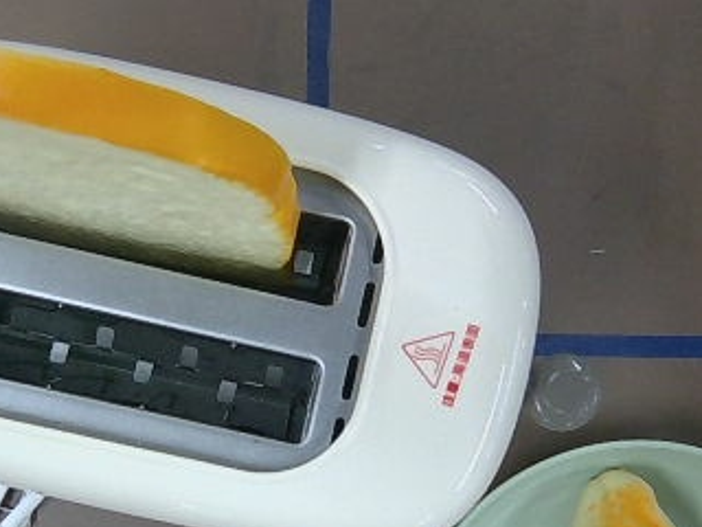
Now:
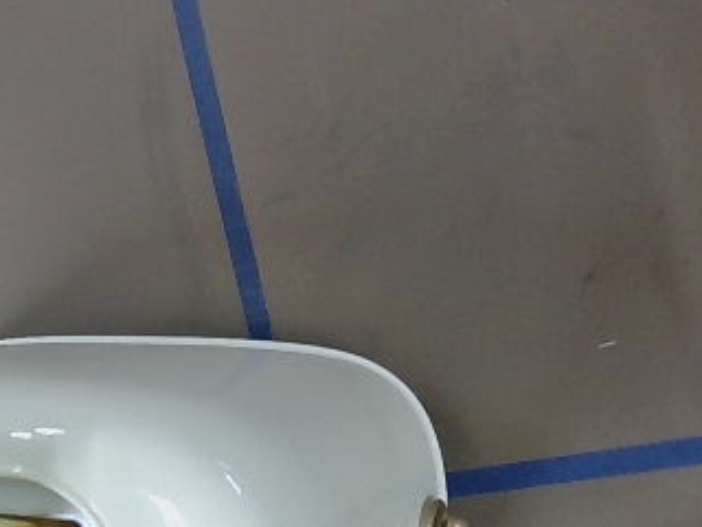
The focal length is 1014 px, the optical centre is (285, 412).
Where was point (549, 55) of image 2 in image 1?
[606, 19]
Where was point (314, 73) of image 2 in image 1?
out of view
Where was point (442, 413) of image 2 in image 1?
hidden
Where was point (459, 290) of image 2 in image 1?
hidden
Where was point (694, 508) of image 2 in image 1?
[632, 390]
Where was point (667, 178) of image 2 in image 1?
[668, 134]
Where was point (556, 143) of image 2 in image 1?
[595, 86]
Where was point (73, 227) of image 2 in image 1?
[158, 45]
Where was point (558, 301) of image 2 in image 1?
[569, 209]
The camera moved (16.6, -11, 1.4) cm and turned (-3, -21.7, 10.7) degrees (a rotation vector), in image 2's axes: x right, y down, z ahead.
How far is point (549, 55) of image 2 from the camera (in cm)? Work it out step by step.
Match in image 1: (606, 19)
Lens distortion: small
Without the rotation = (606, 19) rotated by (3, 21.7, -10.7) degrees = (1013, -244)
Parallax in x = 1013 − 549 = 464 px
Pixels from centre = 1013 − 285 = 728 px
Depth = (focal length × move right − pixels from centre × move ahead) / parallax = (1014 × 16.6 − 728 × 1.4) / 464 = (16832.4 − 1019.2) / 464 = 15813.2 / 464 = 34.1 cm
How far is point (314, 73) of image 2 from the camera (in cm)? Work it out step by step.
Match in image 1: out of view, so can't triangulate
Estimated depth ≈ 36.9 cm
